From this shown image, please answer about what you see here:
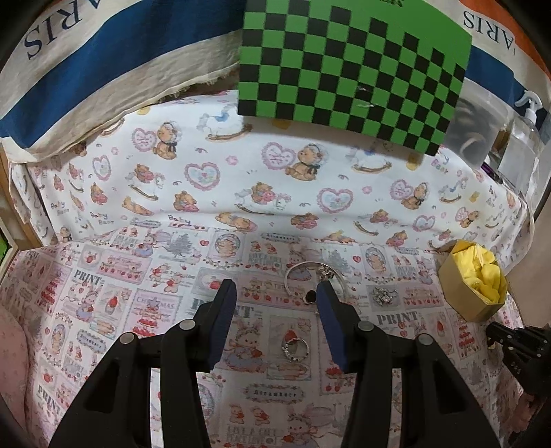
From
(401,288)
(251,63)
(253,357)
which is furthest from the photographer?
(401,288)

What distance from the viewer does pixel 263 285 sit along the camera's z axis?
195 mm

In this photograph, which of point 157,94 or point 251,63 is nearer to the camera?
point 251,63

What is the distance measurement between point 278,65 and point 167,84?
0.12 m

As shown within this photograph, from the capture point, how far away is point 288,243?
0.781ft

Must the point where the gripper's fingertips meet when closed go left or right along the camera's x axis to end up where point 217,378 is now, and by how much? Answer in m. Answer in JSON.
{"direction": "left", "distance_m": 0.042}

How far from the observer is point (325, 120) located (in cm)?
13.5

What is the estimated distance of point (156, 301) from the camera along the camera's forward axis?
0.545 ft

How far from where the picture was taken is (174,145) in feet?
0.56

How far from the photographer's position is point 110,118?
0.14m

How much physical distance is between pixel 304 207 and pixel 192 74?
0.587 ft

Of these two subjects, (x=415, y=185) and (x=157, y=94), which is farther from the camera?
(x=415, y=185)

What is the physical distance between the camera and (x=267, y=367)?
139mm

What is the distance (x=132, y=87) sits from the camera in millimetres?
128

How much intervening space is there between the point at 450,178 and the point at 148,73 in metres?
0.33

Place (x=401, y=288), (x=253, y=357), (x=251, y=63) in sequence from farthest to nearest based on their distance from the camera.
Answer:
(x=401, y=288)
(x=253, y=357)
(x=251, y=63)

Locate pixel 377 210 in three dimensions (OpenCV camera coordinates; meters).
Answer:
(0.113, -0.022, 0.211)

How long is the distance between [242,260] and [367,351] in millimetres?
166

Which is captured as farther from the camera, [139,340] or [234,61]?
[234,61]

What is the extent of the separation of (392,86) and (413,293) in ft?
0.70

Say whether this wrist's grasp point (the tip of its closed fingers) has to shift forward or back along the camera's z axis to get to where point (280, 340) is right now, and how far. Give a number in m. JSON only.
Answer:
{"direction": "forward", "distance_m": 0.027}

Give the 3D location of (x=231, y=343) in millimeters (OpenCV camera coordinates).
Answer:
(-34, 90, 149)

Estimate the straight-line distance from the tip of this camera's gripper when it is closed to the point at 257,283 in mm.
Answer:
68

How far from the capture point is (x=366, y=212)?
214mm

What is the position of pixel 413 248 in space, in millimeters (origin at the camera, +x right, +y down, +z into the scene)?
(199, 27, 256)

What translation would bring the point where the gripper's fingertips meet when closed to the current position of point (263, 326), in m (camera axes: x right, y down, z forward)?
(-0.009, 0.046, 0.034)

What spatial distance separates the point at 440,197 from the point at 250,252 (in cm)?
23.5
